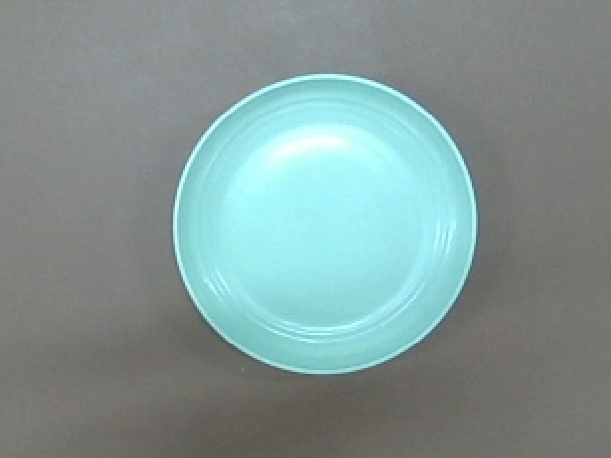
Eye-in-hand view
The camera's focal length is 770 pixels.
Any idea how wide the green plate is in m?
=> Approximately 0.197 m
